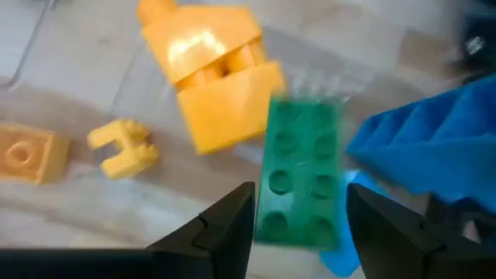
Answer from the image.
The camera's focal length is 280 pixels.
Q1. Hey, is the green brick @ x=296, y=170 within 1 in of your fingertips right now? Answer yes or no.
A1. Yes.

